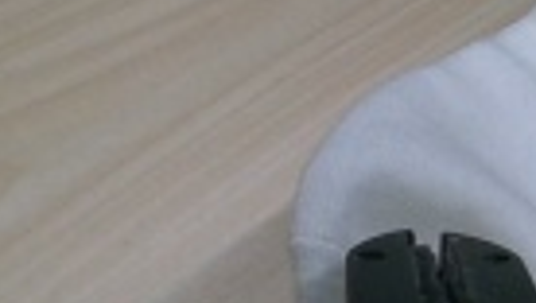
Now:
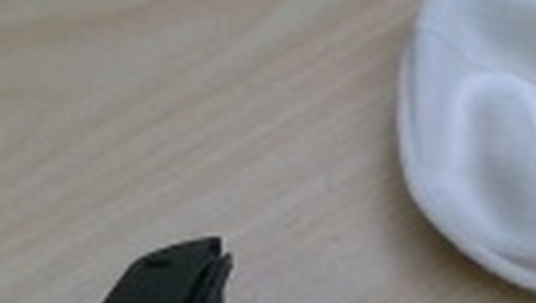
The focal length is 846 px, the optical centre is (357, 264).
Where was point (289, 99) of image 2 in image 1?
[18, 291]
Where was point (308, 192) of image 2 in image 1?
out of view
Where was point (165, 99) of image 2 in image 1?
out of view
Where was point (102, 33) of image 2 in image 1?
out of view
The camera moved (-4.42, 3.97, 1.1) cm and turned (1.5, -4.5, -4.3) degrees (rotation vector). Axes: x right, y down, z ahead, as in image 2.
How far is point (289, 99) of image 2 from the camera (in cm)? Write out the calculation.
In image 1: (18, 291)
Lens distortion: small
Without the rotation = (18, 291) rotated by (-1.5, 4.5, 4.3) degrees = (91, 290)
Shift in x = 91 − 289 = -198 px
Pixels from centre = 91 − 357 = -266 px
Depth = (focal length × move right − pixels from centre × move ahead) ÷ shift = (846 × (-4.42) − (-266) × 1.1) ÷ (-198) = (-3739.32 − (-292.6)) ÷ (-198) = -3446.72 ÷ (-198) = 17.4 cm
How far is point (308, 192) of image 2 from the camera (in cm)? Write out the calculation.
In image 1: out of view, so can't triangulate
Estimated depth ≈ 16.2 cm
